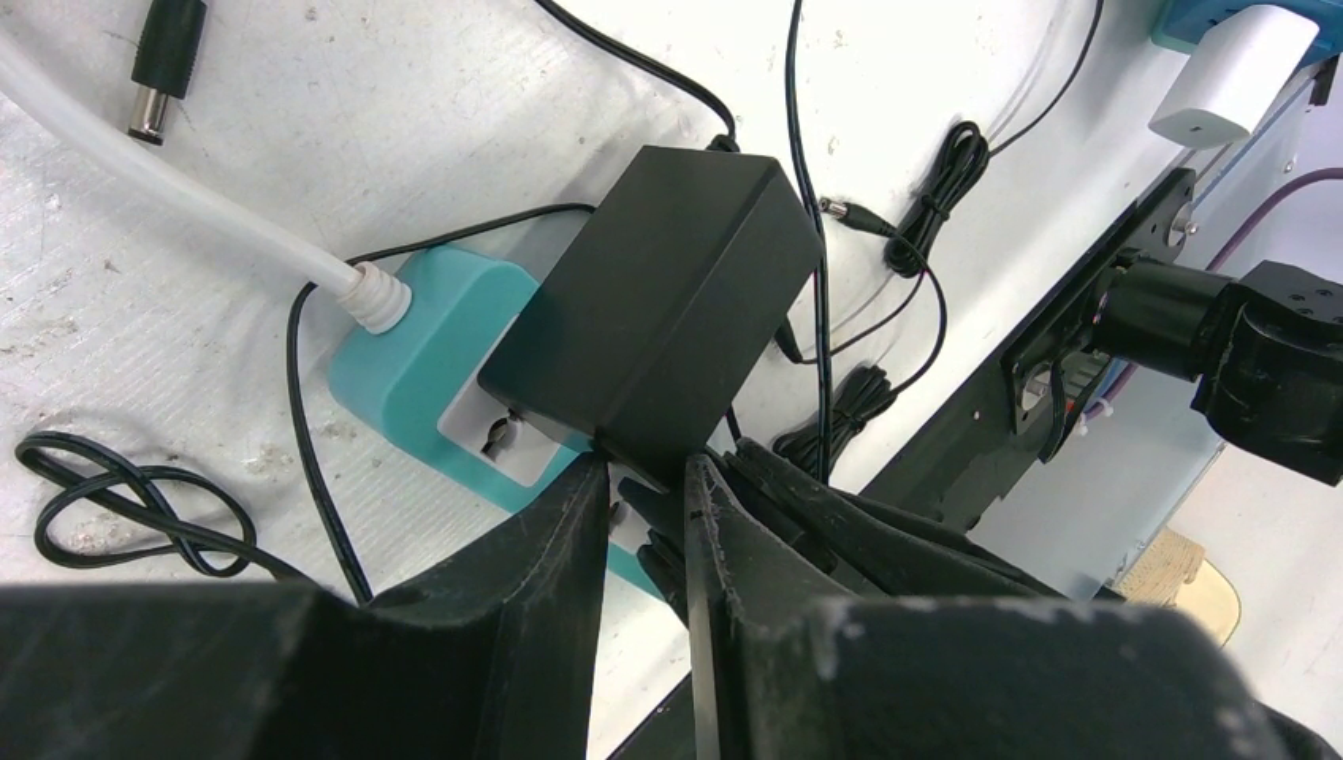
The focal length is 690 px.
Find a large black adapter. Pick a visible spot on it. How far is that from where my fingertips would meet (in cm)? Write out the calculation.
Where the fingertips would meet: at (644, 466), depth ≈ 14.9 cm
Large black adapter: at (623, 360), depth ≈ 13.3 cm
Ahead = object depth − fingertip depth = 13.3 − 14.9 = -1.6 cm
Right of the fingertips ≈ -0.4 cm
Down from the fingertips ≈ -2.2 cm
Distance = √(ahead² + right² + down²) = √((-1.6)² + (-0.4)² + (-2.2)²) = 2.7 cm
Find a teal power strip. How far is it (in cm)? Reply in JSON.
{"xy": [403, 371], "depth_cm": 14.6}
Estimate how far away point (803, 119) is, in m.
0.229
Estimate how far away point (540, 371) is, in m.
0.141
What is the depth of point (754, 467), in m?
0.169
